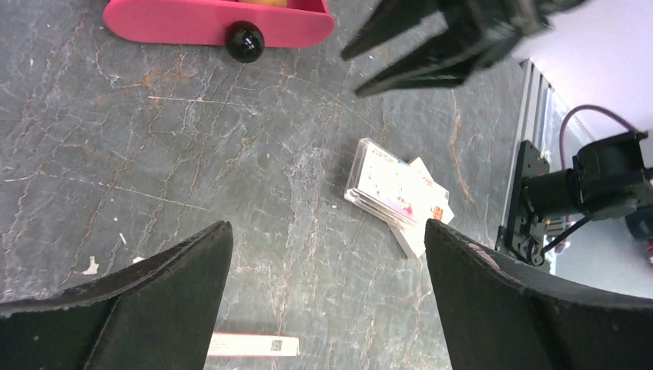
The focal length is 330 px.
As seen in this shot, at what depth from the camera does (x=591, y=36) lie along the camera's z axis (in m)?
0.564

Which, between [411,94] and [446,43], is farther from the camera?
[411,94]

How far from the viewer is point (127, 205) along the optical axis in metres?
0.217

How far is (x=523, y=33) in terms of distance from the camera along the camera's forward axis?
0.513 feet

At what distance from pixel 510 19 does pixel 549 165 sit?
0.485 meters

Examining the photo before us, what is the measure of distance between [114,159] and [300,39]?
7.15 inches

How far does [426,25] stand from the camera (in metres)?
0.468

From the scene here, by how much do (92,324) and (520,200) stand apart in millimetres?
508

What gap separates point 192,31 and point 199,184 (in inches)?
4.50

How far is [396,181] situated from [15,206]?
272 mm

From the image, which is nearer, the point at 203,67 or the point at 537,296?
the point at 537,296

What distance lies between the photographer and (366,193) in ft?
0.950

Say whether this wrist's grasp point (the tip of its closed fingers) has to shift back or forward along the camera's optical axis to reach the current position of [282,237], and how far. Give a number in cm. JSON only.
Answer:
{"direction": "forward", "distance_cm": 12.1}

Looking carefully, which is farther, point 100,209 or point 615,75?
point 615,75

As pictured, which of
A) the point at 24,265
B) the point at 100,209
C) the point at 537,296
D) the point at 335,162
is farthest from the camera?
the point at 335,162

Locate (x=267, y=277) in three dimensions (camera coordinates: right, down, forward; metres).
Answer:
(-0.049, 0.070, 0.255)

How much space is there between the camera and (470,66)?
0.691 feet

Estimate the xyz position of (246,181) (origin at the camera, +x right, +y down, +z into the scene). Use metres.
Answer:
(-0.068, -0.004, 0.265)

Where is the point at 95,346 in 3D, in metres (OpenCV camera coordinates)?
(-0.045, 0.030, 0.062)

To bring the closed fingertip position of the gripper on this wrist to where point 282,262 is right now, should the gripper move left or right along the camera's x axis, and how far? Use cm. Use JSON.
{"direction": "left", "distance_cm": 3.7}

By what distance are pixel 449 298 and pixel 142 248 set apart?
0.192m

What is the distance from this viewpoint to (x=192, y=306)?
10.5 centimetres

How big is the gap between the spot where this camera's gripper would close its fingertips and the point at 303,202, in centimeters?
14.1

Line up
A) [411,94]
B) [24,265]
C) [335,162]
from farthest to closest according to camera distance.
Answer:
[411,94]
[335,162]
[24,265]

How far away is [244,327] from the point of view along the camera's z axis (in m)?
0.237

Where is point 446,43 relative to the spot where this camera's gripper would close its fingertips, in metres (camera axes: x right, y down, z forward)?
(0.065, -0.098, 0.035)

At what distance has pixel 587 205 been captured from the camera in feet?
1.333
